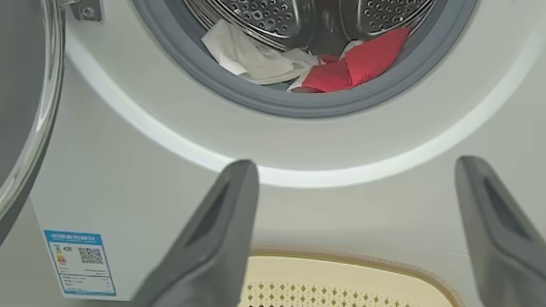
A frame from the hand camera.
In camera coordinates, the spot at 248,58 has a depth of 562 mm.
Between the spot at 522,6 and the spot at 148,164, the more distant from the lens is the spot at 148,164.
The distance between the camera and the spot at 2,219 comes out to 319 mm.
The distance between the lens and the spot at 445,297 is 529 mm.
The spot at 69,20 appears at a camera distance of 505 mm.
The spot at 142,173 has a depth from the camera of 567 mm.
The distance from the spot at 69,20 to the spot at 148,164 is 162 mm.
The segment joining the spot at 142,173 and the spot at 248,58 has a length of 167 mm.
